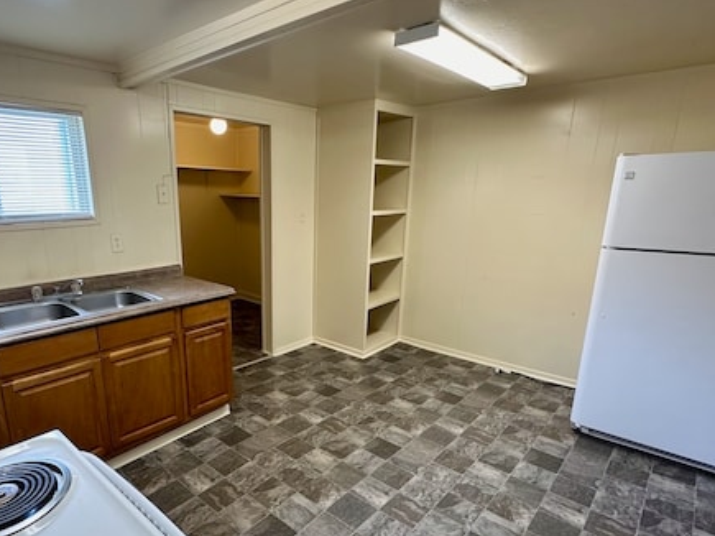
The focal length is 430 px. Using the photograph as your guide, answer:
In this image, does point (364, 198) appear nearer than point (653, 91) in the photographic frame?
No

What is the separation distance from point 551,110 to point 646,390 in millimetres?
1986

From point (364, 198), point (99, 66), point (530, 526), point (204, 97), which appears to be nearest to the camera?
point (530, 526)

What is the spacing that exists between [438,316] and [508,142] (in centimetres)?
156

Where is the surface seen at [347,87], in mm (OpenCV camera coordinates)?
(-103, -1254, 3219)

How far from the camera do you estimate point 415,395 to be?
3241 millimetres

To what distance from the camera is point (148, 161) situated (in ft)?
8.89

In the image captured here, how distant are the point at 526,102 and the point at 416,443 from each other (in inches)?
101

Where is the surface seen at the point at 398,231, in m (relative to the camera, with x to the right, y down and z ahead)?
(0.35, -0.33, 4.28)

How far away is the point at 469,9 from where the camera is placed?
193cm

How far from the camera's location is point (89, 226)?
2.43m

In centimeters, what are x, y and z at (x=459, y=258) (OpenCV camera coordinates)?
(85, -5, 398)

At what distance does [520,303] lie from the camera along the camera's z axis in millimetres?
3696

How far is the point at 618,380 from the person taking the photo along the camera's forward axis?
266 centimetres

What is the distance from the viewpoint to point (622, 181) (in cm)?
255

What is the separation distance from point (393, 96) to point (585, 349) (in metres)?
2.27

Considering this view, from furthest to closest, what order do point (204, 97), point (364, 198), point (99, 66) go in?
point (364, 198), point (204, 97), point (99, 66)

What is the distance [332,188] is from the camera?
3958mm

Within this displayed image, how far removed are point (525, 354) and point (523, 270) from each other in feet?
2.27

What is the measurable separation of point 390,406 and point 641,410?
1.42 m

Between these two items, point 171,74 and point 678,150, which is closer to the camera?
point 171,74

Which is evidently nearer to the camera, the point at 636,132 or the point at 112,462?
the point at 112,462

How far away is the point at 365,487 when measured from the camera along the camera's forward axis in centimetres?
216
